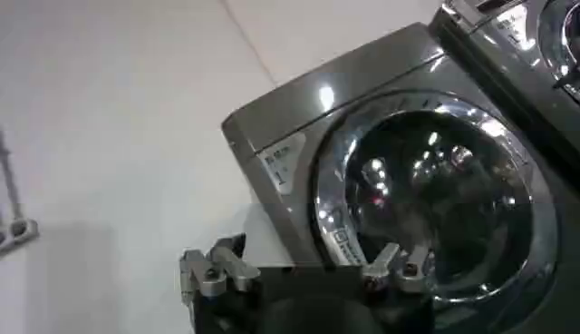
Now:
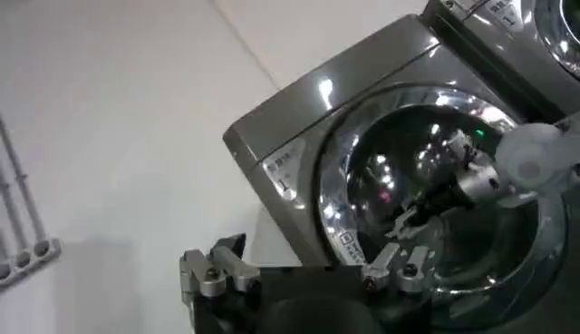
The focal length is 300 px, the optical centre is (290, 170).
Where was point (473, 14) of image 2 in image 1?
[479, 29]
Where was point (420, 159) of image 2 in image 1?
[415, 168]
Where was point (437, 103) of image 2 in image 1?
[438, 110]
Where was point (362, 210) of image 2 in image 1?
[356, 212]
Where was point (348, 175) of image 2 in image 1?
[346, 174]
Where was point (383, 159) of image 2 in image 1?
[379, 164]
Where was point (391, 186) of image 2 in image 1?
[385, 192]
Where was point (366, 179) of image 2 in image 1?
[361, 183]
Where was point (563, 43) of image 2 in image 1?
[563, 67]
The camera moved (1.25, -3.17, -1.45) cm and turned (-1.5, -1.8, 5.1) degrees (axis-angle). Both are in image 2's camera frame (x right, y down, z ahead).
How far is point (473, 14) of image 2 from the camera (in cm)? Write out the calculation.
Match in image 1: (479, 29)
Lens distortion: small
With the camera's turn undone = (479, 29) rotated by (1.5, 1.8, -5.1) degrees = (481, -1)
Parallax in y = -1 - 14 = -15 px
Pixels from centre = -1 - 170 = -171 px
Depth = (focal length × move down - pixels from centre × move ahead) / parallax = (300 × (-3.17) - (-171) × (-1.45)) / (-15) = (-951 - 247.95) / (-15) = -1198.95 / (-15) = 79.9 cm
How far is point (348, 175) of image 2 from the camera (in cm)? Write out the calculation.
Match in image 1: (346, 174)
Lens distortion: small
With the camera's turn undone = (346, 174) rotated by (1.5, 1.8, -5.1) degrees = (356, 161)
Parallax in y = 161 - 175 = -14 px
Pixels from centre = 161 - 170 = -9 px
Depth = (focal length × move down - pixels from centre × move ahead) / parallax = (300 × (-3.17) - (-9) × (-1.45)) / (-14) = (-951 - 13.05) / (-14) = -964.05 / (-14) = 68.9 cm
